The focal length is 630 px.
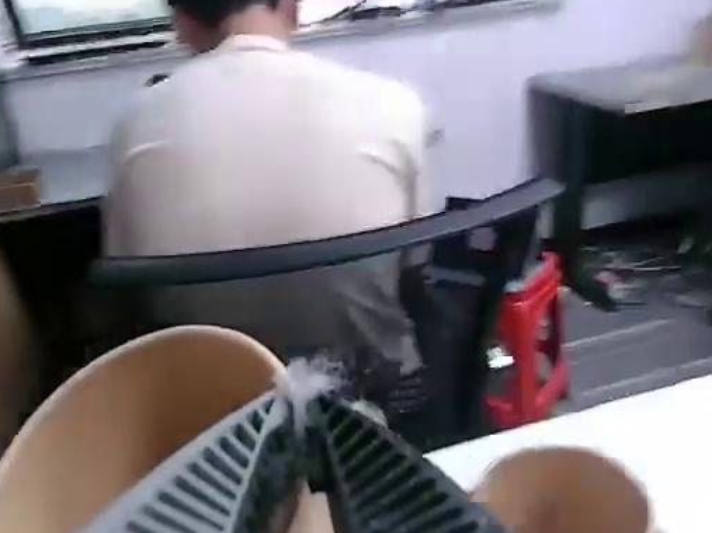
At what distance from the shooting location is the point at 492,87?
2.53 metres

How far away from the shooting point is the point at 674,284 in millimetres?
2206

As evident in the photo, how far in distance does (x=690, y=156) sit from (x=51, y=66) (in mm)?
2347

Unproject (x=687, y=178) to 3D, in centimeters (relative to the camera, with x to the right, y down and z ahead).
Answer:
(129.8, -34.3, 256.3)

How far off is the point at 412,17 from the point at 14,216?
152.6cm

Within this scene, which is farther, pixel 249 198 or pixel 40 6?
pixel 40 6

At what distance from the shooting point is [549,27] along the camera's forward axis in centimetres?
248.6

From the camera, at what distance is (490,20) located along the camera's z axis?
243.5cm

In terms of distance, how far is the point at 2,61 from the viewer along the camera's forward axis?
7.119 feet

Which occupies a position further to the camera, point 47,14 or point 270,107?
point 47,14

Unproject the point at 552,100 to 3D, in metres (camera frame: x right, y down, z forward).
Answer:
(0.733, -0.621, 2.425)

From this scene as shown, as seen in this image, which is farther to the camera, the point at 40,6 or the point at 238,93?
the point at 40,6

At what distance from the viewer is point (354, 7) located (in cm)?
231.8

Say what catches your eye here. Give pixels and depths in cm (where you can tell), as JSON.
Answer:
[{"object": "black chair", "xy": [333, 250], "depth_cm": 71.5}, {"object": "tan paper cup", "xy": [115, 432]}]

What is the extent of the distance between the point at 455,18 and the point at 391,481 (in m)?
2.52

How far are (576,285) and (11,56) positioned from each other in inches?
84.36

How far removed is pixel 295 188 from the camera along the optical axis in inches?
32.58

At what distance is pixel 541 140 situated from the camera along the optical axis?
2557mm
